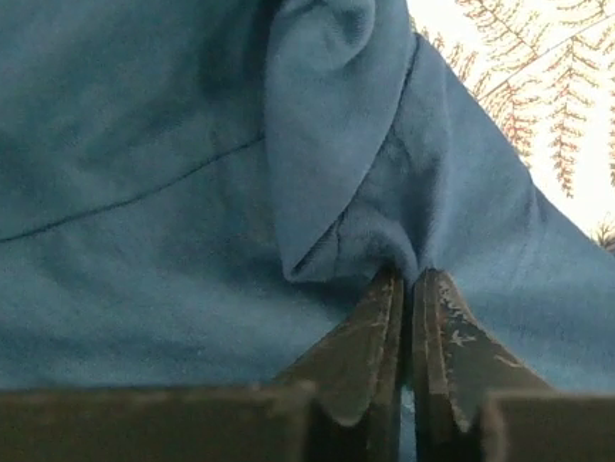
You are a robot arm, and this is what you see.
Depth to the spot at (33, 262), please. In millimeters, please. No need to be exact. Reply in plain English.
From the viewpoint of this photo, the spot at (33, 262) is 137mm away.
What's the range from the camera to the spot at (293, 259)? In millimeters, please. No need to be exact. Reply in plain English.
From the lens, the spot at (293, 259) is about 141mm away.
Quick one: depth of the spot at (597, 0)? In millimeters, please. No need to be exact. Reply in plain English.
Seen from the camera, the spot at (597, 0) lies at a depth of 153mm.
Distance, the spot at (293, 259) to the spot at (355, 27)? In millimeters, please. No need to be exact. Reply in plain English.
Straight-line distance, the spot at (293, 259) to the spot at (355, 27): 53mm.
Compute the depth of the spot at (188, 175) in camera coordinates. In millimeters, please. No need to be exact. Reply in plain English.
The depth of the spot at (188, 175) is 140mm.
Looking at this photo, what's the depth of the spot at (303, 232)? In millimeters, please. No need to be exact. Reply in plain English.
From the viewpoint of this photo, the spot at (303, 232) is 139mm away.
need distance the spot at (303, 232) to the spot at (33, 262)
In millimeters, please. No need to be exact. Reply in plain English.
Straight-line distance, the spot at (303, 232) to the spot at (33, 262): 55mm.
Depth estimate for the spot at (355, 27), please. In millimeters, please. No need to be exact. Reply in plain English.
Along the camera's viewing axis, the spot at (355, 27) is 130mm out.
